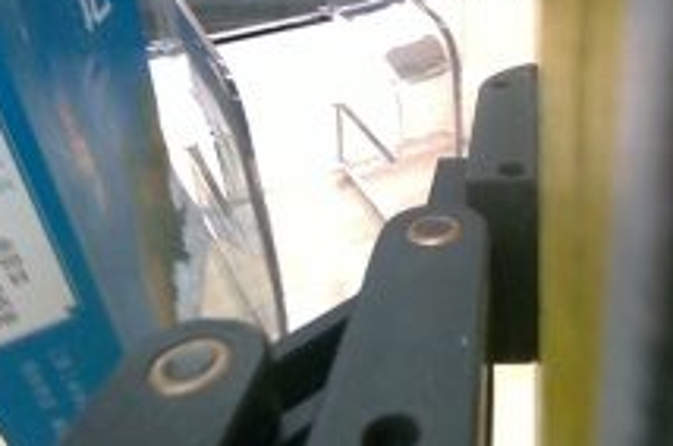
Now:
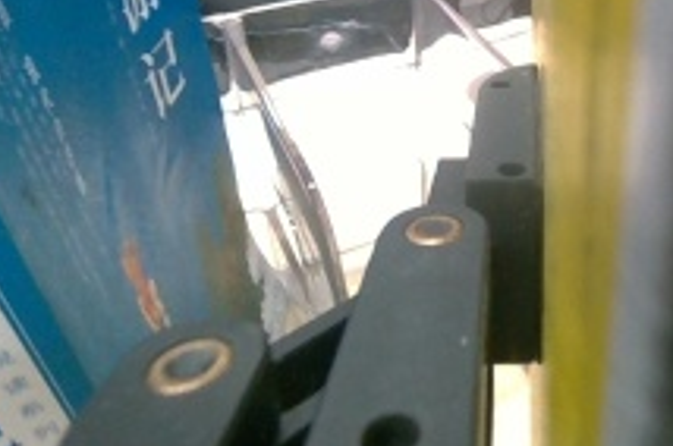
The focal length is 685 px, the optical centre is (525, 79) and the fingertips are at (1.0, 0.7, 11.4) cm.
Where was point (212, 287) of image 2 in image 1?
[136, 194]
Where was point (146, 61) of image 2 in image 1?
out of view
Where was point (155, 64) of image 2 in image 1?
out of view
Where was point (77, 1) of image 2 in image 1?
out of view
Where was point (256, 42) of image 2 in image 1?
out of view
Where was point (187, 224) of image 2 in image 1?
[114, 141]
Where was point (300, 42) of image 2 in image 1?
out of view
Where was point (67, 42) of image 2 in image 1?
out of view
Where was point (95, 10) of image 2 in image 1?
out of view
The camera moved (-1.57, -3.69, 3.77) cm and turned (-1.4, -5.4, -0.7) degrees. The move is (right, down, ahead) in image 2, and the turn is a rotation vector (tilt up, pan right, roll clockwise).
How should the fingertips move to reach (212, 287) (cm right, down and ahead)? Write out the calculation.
Same point in image 1: (136, 194)
Lens distortion: small
With the camera's turn undone = (136, 194) rotated by (1.4, 5.4, 0.7) degrees = (217, 168)
Disparity in y = 168 − 287 = -119 px
Pixels from centre = 168 − 79 = 89 px
Depth = (focal length × move down − pixels from centre × move ahead) / disparity = (685 × (-3.69) − 89 × 3.77) / (-119) = (-2527.65 − 335.53) / (-119) = -2863.18 / (-119) = 24.1 cm
Right of the camera = (x − centre x) × depth / focal length = (212 − 525) × 24.1 / 685 = -11.0 cm
Down from the camera = (y − centre y) × depth / focal length = (287 − 79) × 24.1 / 685 = 7.3 cm
Offset = (right, down, depth) − fingertips = (-11.0, 7.3, 24.1) − (1.0, 0.7, 11.4) = (-12.0, 6.6, 12.7) cm
Between the fingers? no
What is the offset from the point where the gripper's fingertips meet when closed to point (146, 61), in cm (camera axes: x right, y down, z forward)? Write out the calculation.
Same point in image 1: out of view, so can't triangulate
Depth by eye ≈ 20.5 cm
Right of the camera ≈ -11.5 cm
Down from the camera ≈ -0.5 cm
Offset = (right, down, depth) − fingertips = (-11.5, -0.5, 20.5) − (1.0, 0.7, 11.4) = (-12.5, -1.2, 9.1) cm
Between the fingers? no
